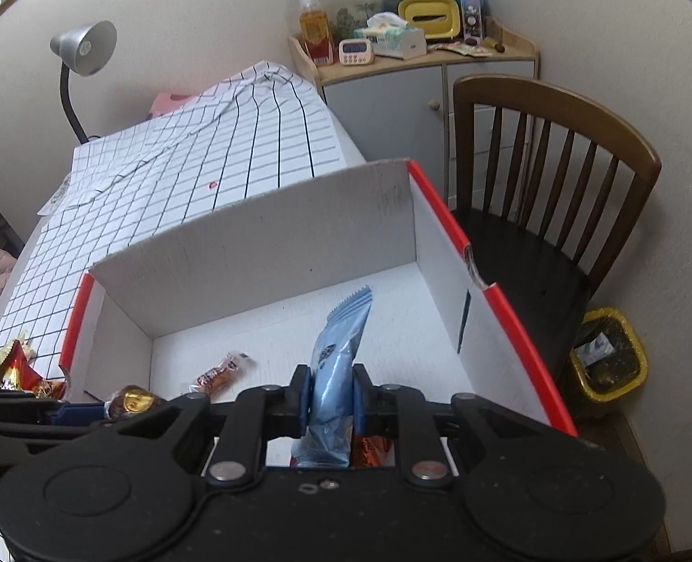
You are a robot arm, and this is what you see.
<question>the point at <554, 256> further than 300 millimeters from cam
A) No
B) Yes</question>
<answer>B</answer>
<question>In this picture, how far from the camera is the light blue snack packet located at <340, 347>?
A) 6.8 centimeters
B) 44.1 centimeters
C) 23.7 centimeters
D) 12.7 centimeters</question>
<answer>D</answer>
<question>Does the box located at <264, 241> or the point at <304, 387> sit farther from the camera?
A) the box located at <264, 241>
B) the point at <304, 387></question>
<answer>A</answer>
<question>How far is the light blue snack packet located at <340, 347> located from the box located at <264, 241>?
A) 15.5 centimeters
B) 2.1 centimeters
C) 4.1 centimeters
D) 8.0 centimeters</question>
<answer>A</answer>
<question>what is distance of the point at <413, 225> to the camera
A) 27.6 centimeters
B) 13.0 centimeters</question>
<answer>A</answer>
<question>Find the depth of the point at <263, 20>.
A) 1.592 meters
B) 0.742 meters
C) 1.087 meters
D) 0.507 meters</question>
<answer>B</answer>
